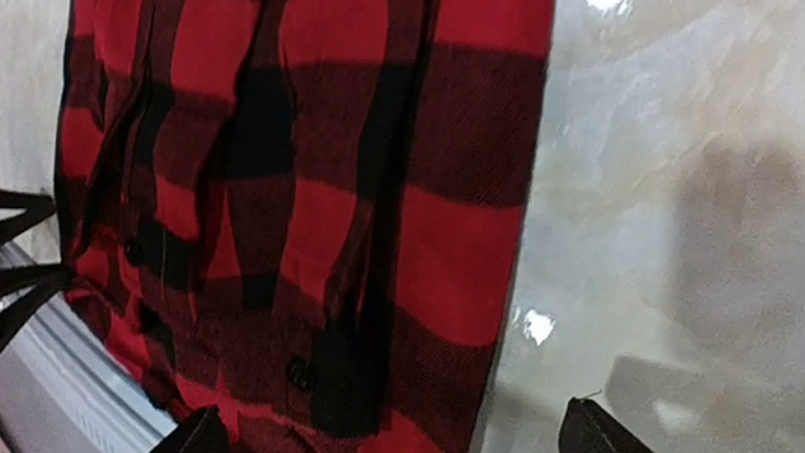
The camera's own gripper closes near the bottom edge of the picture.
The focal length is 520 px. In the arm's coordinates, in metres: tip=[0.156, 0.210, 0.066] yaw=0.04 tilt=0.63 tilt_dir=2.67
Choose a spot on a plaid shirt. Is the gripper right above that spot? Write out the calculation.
Plaid shirt: pixel (307, 52)
Going straight down, the gripper lands at: (491, 338)
Offset right in the picture ≈ -0.060 m
Offset up in the picture ≈ 0.080 m
Picture right, in the arm's axes = (cos(yaw), sin(yaw)) = (cos(0.04), sin(0.04)) = (0.999, 0.040)
Picture up, in the arm's axes = (-sin(yaw), cos(yaw)) = (-0.040, 0.999)
Move = offset right · picture right + offset up · picture up = -0.060 · (0.999, 0.040) + 0.080 · (-0.040, 0.999) = (-0.063, 0.078) m
Goal = tip + move = (0.156, 0.210) + (-0.063, 0.078) = (0.093, 0.288) m
Length of the move = √((-0.063)² + 0.078²) = 0.100 m
Lined up (within 0.02 m)? 0.100 ≥ 0.02, so no
